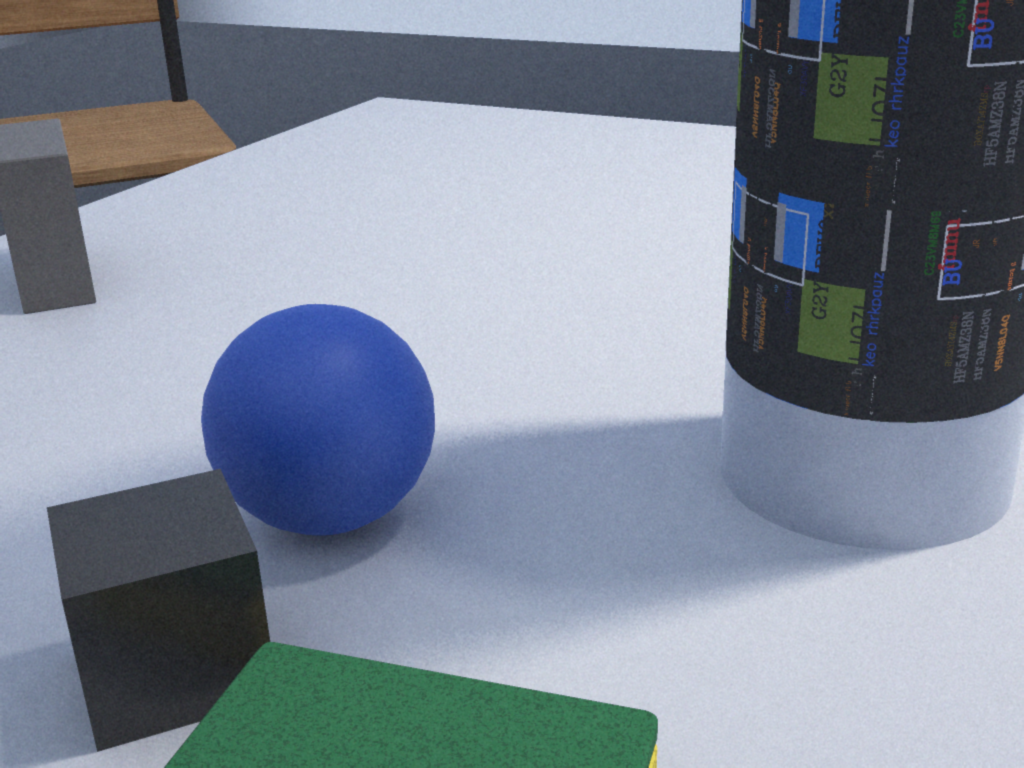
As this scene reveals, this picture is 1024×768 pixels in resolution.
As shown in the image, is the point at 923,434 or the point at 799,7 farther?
the point at 923,434

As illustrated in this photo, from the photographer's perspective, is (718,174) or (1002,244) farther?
(718,174)

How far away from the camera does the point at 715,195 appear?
2.129 feet

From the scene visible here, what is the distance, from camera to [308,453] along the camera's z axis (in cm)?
31.5

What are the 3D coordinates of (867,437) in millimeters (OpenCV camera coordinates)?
(96, 14, 323)

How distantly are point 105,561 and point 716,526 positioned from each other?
17.2cm

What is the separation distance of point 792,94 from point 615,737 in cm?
16.4

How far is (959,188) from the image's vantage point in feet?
0.96

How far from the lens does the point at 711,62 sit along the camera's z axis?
468.5 centimetres

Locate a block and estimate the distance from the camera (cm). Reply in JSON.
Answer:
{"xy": [157, 602], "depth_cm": 26.4}

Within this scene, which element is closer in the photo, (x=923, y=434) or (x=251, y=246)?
(x=923, y=434)

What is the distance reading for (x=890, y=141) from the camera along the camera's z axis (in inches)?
11.38

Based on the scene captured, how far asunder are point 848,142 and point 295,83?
4518mm

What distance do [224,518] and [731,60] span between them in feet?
15.44

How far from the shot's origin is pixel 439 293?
52.9 centimetres

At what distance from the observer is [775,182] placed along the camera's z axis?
0.31 m

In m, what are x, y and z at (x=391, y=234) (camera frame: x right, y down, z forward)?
(-0.061, -0.076, 0.606)

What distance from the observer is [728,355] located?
357 mm

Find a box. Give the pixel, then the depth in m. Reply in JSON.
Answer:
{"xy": [42, 218], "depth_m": 0.509}
